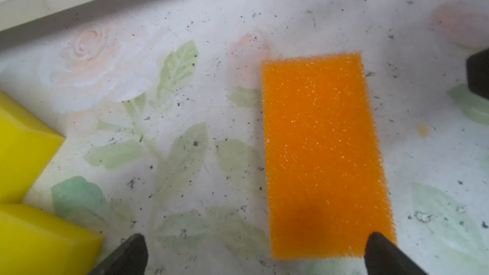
> Taking max over x of the image's centre point and the orange sponge at (328, 202), which would be picked, the object or the centre?
The object.
> Suppose a haze effect is added that grows stronger toward the top of the picture; which of the yellow sponge at (25, 255) or the orange sponge at (328, 202) looks hazier?
The orange sponge.
> With x increasing rightward in the image, would sorting the list [the yellow sponge at (25, 255), the orange sponge at (328, 202)] by ascending x leave it unchanged?
Yes.
> If you convert top-origin pixel y to y-up coordinates using y' = height - y, which has the larger y', the yellow sponge at (25, 255) or the orange sponge at (328, 202)?
The orange sponge.
